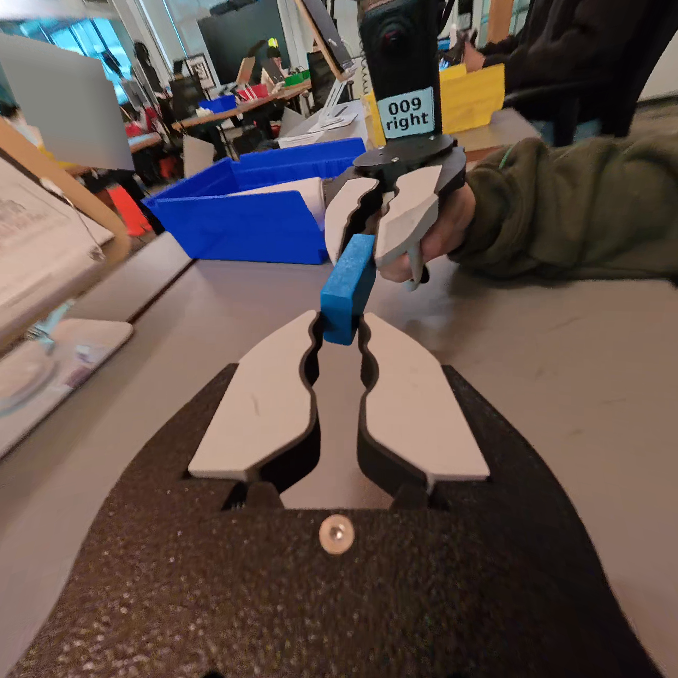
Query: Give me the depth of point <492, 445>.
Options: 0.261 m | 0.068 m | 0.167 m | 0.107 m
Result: 0.068 m
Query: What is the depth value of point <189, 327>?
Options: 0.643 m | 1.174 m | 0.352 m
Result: 0.352 m
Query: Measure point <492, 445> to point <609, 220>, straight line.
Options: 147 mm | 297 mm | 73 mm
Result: 297 mm
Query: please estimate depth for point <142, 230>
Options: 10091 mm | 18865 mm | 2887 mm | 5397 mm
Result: 2887 mm
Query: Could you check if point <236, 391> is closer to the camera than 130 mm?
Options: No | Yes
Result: Yes
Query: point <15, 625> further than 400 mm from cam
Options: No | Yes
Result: No
